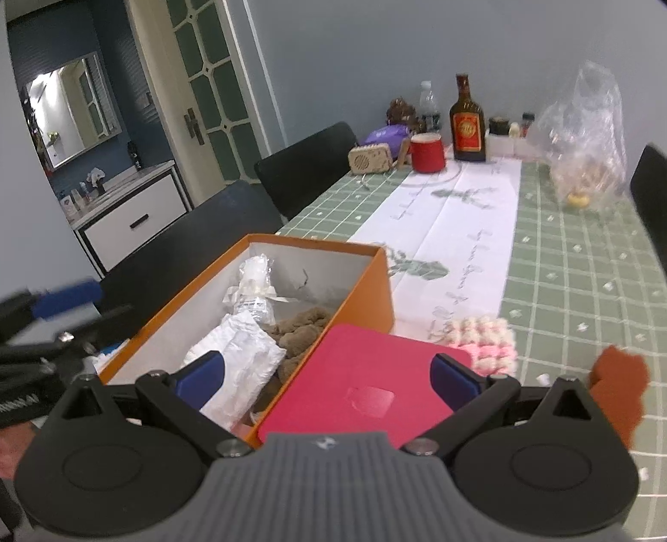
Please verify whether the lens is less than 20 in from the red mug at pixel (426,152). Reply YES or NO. NO
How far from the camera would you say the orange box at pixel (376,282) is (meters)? 0.341 m
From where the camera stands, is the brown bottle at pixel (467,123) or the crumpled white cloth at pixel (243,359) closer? The crumpled white cloth
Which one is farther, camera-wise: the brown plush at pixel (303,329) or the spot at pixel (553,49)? The spot at pixel (553,49)
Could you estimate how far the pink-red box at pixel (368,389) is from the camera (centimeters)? 20.5 cm
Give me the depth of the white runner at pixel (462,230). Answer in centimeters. 54.4 cm
